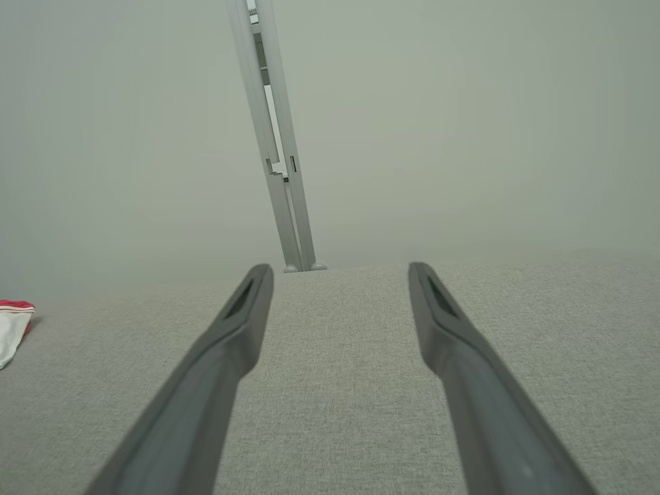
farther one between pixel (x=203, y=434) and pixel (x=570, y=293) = pixel (x=570, y=293)
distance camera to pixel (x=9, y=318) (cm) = 44.3
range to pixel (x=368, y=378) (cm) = 29.1
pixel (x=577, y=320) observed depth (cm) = 32.7
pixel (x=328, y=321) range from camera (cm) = 37.4
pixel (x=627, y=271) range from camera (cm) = 40.1
